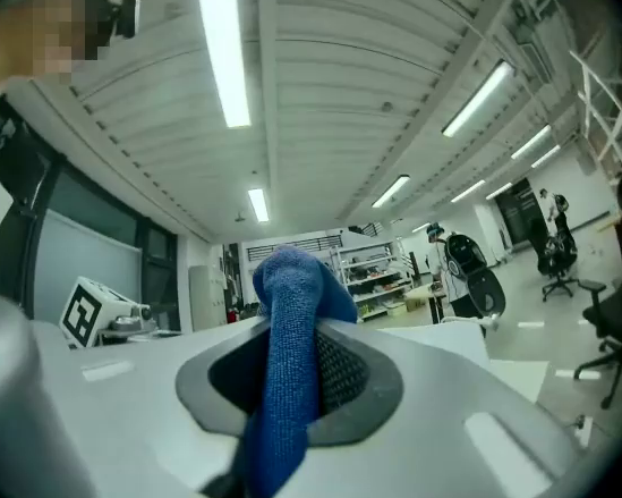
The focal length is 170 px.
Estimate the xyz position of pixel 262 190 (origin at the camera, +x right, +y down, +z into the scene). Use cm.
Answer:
(-64.5, -78.1, 211.4)

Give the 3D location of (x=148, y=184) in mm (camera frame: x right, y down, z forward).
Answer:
(-2252, -857, 1671)

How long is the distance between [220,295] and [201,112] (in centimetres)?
334.7

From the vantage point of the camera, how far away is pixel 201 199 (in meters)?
2.481

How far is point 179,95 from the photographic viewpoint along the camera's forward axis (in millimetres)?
873

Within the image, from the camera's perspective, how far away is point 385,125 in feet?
5.949

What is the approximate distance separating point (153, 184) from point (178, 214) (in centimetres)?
83.7

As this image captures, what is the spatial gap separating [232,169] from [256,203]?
60.8 cm

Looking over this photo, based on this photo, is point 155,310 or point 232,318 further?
point 232,318

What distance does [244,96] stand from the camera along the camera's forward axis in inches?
34.61

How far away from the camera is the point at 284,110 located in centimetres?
138.9

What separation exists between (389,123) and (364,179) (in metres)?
1.326

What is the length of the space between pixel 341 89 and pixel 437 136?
6.423ft

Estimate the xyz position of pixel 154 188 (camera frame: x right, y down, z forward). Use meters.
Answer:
(-2.279, -0.836, 1.811)

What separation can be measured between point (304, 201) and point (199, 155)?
7.168 ft

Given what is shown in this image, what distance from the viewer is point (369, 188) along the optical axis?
317.8 cm

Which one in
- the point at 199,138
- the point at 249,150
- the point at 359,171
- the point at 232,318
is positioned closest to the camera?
the point at 199,138

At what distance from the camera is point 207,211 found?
294.3cm

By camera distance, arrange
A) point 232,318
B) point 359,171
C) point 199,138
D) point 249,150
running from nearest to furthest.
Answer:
point 199,138 < point 249,150 < point 359,171 < point 232,318

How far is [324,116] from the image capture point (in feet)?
5.114

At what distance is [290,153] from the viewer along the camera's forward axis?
2.038 meters

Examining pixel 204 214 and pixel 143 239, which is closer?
pixel 143 239

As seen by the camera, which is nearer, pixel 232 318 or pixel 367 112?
pixel 367 112
